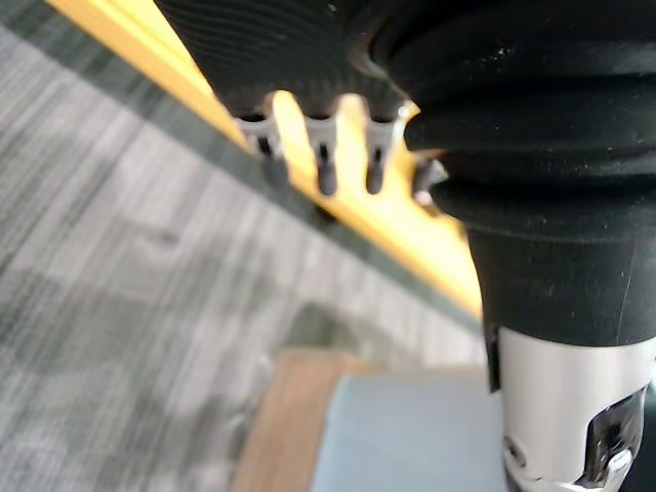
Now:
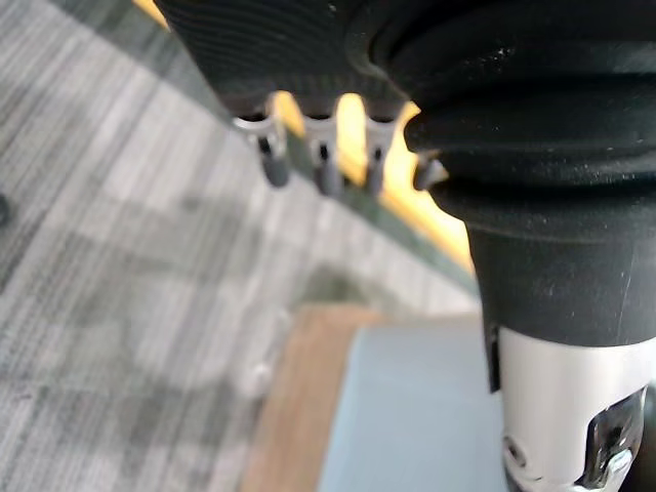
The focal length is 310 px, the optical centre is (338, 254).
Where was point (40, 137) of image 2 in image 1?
[13, 179]
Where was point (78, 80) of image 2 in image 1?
[58, 122]
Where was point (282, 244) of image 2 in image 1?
[266, 283]
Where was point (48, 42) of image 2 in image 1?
[30, 86]
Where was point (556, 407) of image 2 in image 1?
on the gripper
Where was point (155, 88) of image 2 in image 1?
[138, 129]
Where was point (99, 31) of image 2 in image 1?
[84, 74]
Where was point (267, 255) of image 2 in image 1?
[249, 295]
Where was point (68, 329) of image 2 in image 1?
[27, 379]
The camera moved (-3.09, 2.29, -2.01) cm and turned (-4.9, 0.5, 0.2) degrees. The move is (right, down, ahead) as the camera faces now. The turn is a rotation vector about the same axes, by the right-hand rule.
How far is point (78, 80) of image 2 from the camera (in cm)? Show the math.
Match in image 1: (58, 122)
Lens distortion: small
With the camera's turn undone = (58, 122) rotated by (4.9, -0.5, -0.2) degrees = (41, 89)
Parallax in x = 41 - 78 = -37 px
Pixels from centre = 41 - 338 = -297 px
Depth = (focal length × move right - pixels from centre × move ahead) / parallax = (310 × (-3.09) - (-297) × (-2.01)) / (-37) = (-957.9 - 596.97) / (-37) = -1554.87 / (-37) = 42.0 cm
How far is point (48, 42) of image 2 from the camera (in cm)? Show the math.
Match in image 1: (30, 86)
Lens distortion: small
With the camera's turn undone = (30, 86) rotated by (4.9, -0.5, -0.2) degrees = (7, 49)
Parallax in x = 7 - 48 = -41 px
Pixels from centre = 7 - 338 = -331 px
Depth = (focal length × move right - pixels from centre × move ahead) / parallax = (310 × (-3.09) - (-331) × (-2.01)) / (-41) = (-957.9 - 665.31) / (-41) = -1623.21 / (-41) = 39.6 cm
